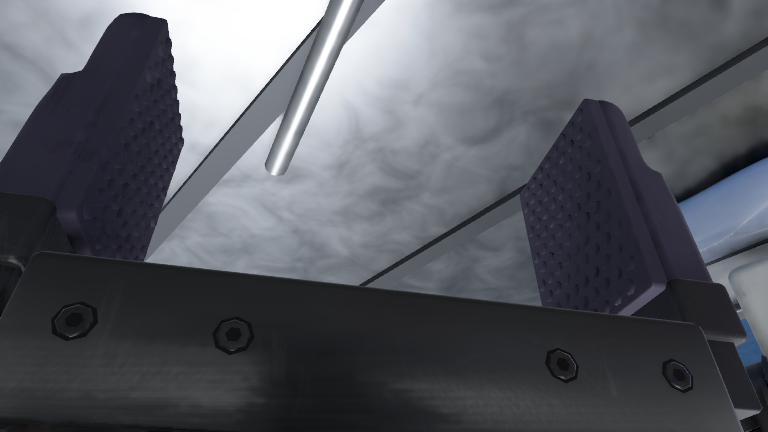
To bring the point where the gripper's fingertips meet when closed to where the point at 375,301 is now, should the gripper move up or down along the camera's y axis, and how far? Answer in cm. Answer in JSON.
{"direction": "down", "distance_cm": 3.5}

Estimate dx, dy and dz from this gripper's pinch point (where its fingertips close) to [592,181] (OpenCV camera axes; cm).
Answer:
(4.9, 1.6, -1.5)

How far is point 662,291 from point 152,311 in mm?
84

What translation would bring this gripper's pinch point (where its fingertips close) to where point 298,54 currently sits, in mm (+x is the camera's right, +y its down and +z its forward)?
(-64, -102, 269)

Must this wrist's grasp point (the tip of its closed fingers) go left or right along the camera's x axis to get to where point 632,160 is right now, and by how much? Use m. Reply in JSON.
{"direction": "right", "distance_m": 0.056}

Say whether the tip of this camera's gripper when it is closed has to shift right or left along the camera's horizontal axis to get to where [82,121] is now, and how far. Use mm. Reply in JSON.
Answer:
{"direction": "left", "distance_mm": 47}

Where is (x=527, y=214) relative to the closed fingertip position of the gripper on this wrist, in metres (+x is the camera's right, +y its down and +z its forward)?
(0.043, 0.023, 0.015)

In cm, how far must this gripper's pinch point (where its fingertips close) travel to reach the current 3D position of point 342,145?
36.4

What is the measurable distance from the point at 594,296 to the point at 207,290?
0.08 metres

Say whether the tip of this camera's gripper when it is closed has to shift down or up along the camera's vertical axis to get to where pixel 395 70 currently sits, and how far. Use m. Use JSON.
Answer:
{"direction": "up", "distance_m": 0.096}

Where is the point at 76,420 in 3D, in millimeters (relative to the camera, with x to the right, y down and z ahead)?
(-32, 22, 54)

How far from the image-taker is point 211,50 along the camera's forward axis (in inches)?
15.95

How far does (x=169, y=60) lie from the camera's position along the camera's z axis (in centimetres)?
11.0

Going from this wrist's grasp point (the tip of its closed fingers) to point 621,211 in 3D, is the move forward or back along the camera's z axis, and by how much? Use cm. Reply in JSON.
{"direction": "back", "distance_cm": 2.6}

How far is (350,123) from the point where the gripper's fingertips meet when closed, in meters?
0.34

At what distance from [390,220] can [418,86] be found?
190mm

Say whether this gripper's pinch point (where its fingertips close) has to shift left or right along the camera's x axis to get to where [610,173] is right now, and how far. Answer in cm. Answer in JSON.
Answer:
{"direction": "right", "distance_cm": 5.0}

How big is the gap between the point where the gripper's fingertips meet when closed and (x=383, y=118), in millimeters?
338

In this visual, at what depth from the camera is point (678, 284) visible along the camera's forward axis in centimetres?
9.0

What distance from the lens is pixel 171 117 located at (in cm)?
12.0
